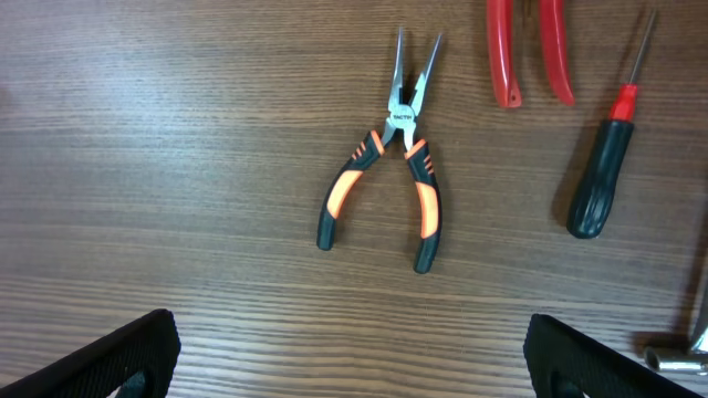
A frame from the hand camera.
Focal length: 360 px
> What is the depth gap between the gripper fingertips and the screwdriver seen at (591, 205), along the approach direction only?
0.128 metres
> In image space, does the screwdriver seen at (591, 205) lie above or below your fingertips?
above
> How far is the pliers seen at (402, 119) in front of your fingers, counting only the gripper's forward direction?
0.167 metres
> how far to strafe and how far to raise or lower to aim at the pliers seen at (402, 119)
right 0.033 metres; up 0.019 metres
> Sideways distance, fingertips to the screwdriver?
right 0.148 metres
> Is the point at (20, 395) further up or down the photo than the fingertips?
down
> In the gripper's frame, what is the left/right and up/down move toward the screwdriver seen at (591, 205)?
right 0.148 metres; down 0.024 metres
